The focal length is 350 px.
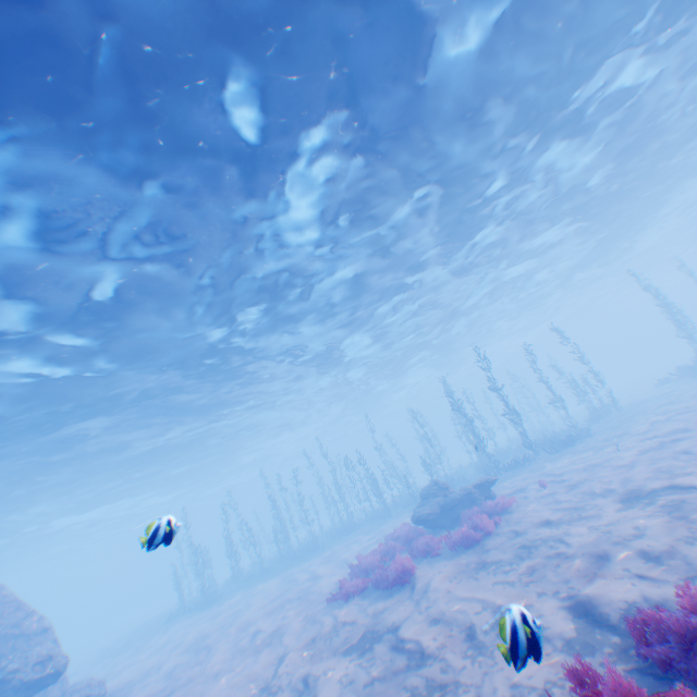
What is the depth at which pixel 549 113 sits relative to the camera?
46.0ft

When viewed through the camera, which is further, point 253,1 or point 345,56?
point 345,56

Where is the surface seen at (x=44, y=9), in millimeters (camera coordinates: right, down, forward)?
(-5466, -6092, 6258)

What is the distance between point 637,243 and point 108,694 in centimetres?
5240

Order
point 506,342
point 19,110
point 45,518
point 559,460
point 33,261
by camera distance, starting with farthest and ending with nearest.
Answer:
point 506,342 → point 45,518 → point 559,460 → point 33,261 → point 19,110

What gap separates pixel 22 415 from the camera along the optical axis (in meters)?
17.2

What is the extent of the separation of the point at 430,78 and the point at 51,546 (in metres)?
66.2

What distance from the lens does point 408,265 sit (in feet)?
66.1

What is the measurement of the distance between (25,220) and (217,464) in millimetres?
41695

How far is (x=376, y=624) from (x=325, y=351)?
19084mm

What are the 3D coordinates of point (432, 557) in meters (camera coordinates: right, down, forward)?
(2.90, 7.17, 11.98)

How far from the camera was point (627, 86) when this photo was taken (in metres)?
14.5

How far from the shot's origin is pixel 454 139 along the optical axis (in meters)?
13.1

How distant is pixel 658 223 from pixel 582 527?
38209 millimetres

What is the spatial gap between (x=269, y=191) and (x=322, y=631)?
536 inches

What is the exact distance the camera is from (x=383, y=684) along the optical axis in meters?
6.15

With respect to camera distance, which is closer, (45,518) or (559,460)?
(559,460)

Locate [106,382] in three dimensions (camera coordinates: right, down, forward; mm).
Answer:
(-12320, 1744, 17719)

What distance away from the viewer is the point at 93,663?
24031 millimetres

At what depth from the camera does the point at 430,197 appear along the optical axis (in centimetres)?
1555

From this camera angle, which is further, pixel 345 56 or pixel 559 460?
pixel 559 460

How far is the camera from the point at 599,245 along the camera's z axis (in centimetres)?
3183

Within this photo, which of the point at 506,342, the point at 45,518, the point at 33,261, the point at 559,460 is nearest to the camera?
the point at 33,261
